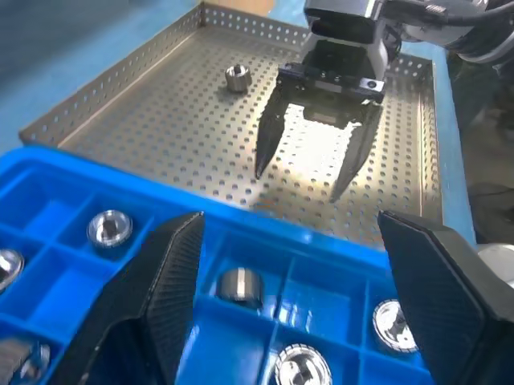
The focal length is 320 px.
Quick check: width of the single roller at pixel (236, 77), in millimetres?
about 33 millimetres

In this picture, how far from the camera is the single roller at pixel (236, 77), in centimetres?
about 41.5 centimetres

